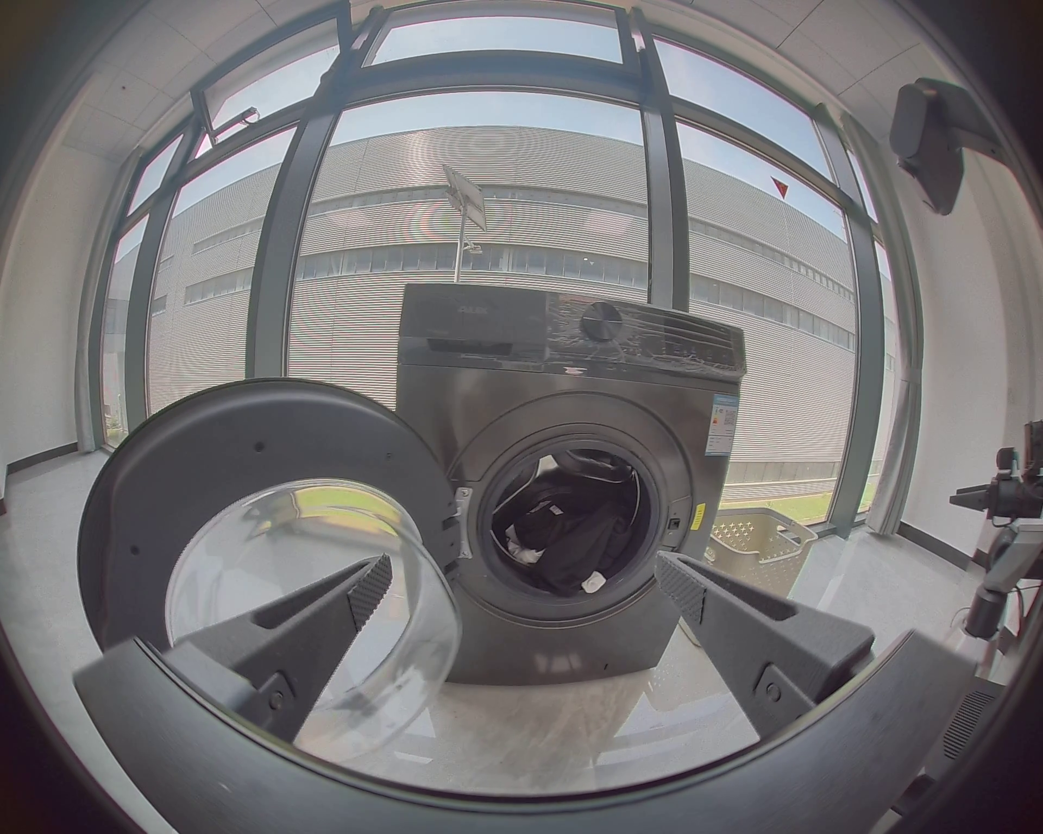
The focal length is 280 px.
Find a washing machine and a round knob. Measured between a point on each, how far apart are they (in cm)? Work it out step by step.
Washing machine: at (592, 398), depth ≈ 41.6 cm
Round knob: at (603, 322), depth ≈ 39.1 cm
Difference across the image ≈ 10.9 cm
Depth difference = 41.6 − 39.1 = 2.5 cm
Distance = √(difference across the image² + depth difference²) = √(10.9² + 2.5²) = 11.2 cm
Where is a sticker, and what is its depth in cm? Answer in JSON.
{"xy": [726, 404], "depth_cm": 43.3}
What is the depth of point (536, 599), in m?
0.468
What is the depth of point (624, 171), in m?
0.875
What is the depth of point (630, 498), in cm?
49.9
